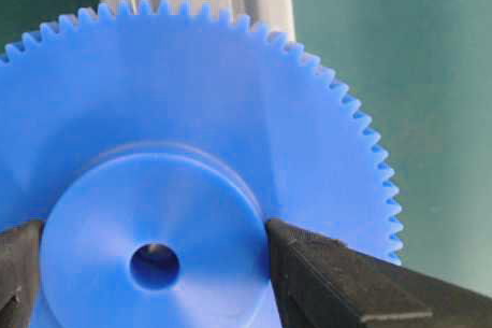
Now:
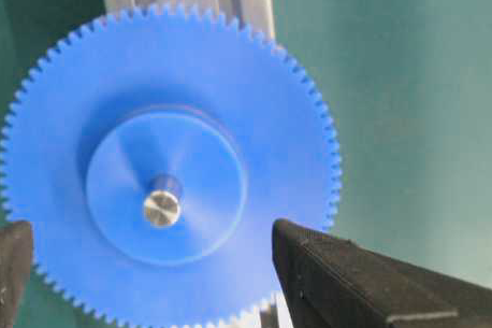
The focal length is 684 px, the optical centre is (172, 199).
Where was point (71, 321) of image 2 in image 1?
out of view
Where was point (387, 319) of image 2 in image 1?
on the gripper
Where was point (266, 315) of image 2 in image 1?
out of view
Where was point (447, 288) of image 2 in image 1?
on the gripper
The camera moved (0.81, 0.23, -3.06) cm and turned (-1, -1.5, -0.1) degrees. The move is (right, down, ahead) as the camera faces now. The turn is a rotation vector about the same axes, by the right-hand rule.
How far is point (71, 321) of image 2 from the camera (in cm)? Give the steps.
Same point in image 1: out of view, so can't triangulate
Depth ~ 32.5 cm
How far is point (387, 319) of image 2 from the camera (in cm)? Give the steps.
Same point in image 1: it moves with the camera, so can't triangulate
Depth ~ 9.7 cm
